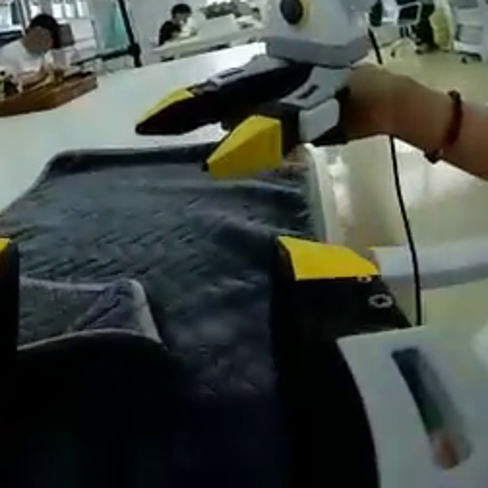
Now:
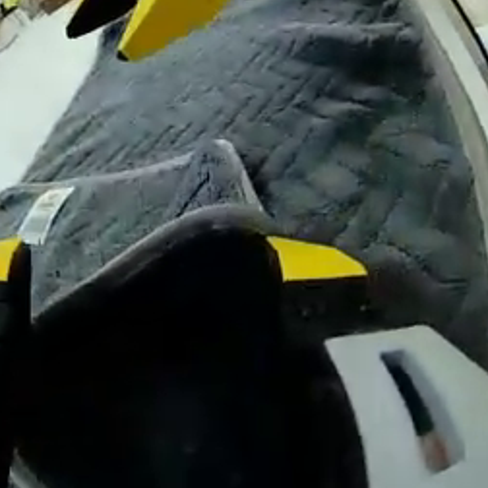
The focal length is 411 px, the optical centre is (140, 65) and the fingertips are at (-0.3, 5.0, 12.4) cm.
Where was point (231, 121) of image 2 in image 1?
[146, 270]
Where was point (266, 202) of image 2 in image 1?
[162, 334]
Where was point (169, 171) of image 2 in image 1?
[85, 291]
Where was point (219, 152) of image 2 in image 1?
[132, 289]
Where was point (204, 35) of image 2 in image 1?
[137, 197]
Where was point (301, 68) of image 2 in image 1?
[212, 247]
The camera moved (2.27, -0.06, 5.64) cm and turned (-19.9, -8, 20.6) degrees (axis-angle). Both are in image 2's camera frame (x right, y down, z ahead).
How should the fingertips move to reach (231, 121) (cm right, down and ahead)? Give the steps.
Match in image 1: (146, 270)
Lens distortion: too large to triangulate
Estimated depth ≈ 23.2 cm
Right of the camera ≈ 5.3 cm
Down from the camera ≈ 3.2 cm
From the fingertips = (right, down, depth) - fingertips = (5.3, 3.2, 23.2) - (-0.3, 5.0, 12.4) = (5.6, -1.8, 10.8) cm
Between the fingers? no
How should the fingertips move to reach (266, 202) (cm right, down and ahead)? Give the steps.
Match in image 1: (162, 334)
Lens distortion: too large to triangulate
Estimated depth ≈ 16.4 cm
Right of the camera ≈ 5.4 cm
Down from the camera ≈ 5.9 cm
From the fingertips = (right, down, depth) - fingertips = (5.4, 5.9, 16.4) - (-0.3, 5.0, 12.4) = (5.7, 0.9, 4.0) cm
Between the fingers? no
